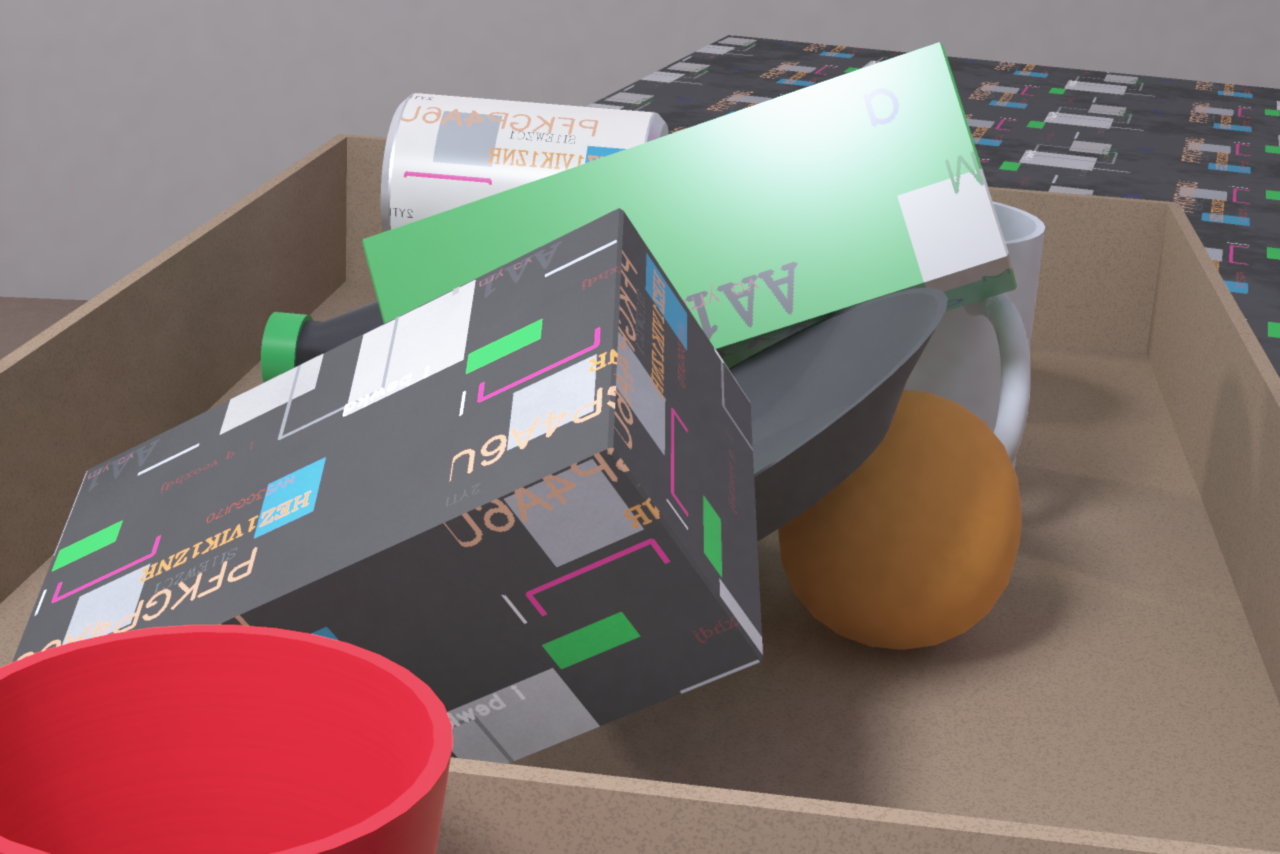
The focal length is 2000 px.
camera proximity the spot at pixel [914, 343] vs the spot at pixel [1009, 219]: The spot at pixel [914, 343].
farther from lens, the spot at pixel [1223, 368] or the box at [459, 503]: The spot at pixel [1223, 368].
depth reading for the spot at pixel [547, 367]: 425 millimeters.
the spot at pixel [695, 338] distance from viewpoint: 473 millimeters.
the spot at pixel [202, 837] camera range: 365 millimeters.
